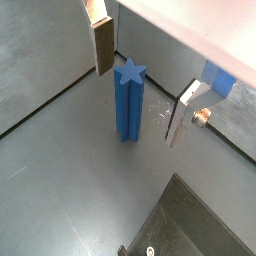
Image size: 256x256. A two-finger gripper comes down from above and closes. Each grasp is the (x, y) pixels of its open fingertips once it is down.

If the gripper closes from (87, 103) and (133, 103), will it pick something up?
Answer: No

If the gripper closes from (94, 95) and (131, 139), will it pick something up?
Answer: No

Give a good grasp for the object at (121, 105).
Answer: [[107, 92], [151, 94]]

